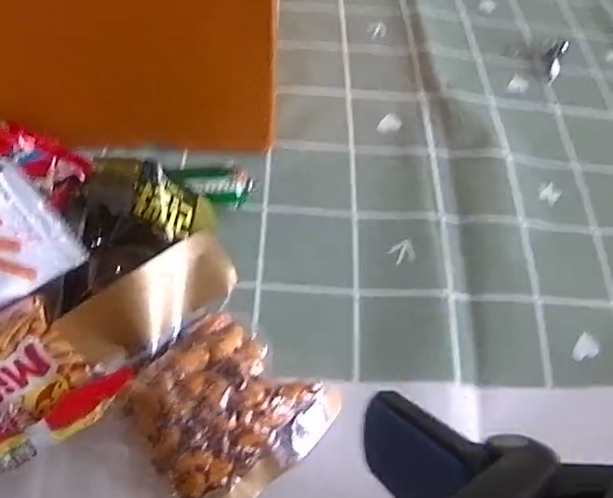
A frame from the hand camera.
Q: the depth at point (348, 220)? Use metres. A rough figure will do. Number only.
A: 0.36
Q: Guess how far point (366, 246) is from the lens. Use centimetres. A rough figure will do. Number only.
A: 35
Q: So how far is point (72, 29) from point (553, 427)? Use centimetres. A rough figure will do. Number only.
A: 30
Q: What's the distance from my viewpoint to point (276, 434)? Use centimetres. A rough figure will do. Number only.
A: 27
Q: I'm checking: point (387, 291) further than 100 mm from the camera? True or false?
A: true
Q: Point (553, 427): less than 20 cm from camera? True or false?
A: false
